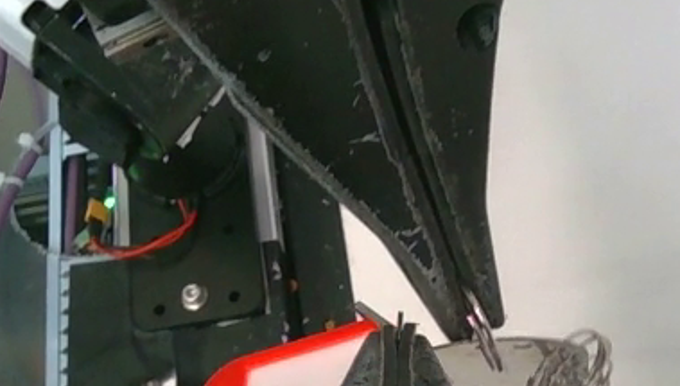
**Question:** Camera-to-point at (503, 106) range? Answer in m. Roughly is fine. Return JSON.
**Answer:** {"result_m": 0.46}

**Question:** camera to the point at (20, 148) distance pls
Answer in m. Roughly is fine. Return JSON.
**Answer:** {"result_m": 0.48}

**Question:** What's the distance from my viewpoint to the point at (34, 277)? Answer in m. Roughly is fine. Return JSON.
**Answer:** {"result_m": 0.44}

